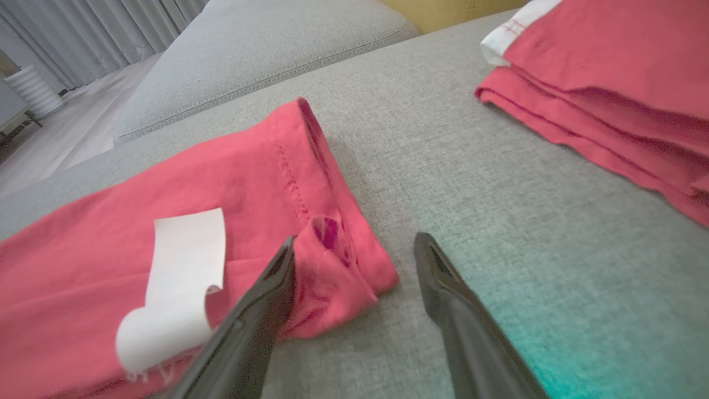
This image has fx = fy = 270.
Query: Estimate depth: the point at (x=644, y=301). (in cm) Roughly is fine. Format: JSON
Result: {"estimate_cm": 7}
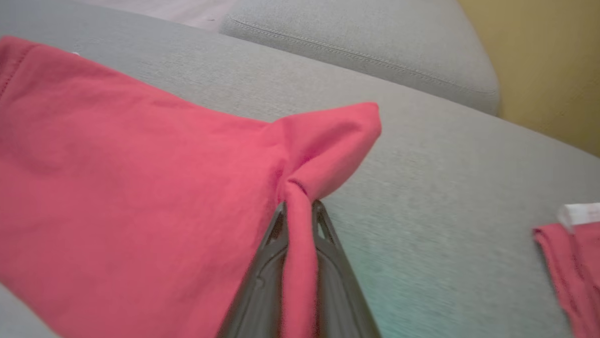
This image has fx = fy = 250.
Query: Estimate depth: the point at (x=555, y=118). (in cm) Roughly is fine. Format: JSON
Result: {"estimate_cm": 38}
